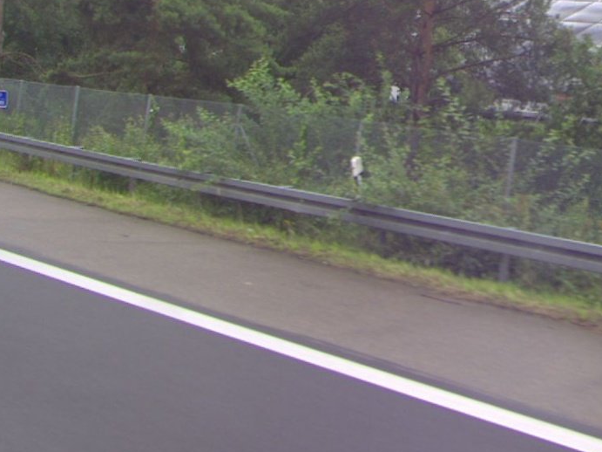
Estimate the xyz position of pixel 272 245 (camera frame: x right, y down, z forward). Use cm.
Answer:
(-35, 26, 1209)

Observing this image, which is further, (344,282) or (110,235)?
(110,235)

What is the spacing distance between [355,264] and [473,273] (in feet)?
5.01

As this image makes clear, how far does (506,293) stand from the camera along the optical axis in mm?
9765

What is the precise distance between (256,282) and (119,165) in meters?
7.42

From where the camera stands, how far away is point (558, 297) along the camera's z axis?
964cm

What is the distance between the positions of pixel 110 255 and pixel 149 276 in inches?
50.2

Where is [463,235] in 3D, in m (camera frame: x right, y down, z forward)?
(2.02, 0.12, 10.61)

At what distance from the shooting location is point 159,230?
12.9 metres

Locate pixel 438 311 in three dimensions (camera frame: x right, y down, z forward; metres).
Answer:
(1.41, 0.84, 8.75)

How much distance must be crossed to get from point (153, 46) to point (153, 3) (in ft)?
3.57

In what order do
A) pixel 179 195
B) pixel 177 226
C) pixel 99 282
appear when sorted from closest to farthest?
pixel 99 282, pixel 177 226, pixel 179 195

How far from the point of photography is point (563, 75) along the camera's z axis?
17.5m

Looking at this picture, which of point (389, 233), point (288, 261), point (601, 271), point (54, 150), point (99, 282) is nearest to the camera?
point (99, 282)

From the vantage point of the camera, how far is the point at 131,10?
90.2ft

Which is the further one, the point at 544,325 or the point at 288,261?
the point at 288,261

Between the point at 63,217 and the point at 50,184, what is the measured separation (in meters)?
3.96

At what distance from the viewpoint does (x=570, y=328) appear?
8.59m

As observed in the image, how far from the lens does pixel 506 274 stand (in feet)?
34.4

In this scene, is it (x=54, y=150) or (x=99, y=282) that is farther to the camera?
(x=54, y=150)

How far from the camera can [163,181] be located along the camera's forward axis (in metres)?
15.0

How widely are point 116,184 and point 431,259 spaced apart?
24.0 ft

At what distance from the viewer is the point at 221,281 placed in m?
9.20
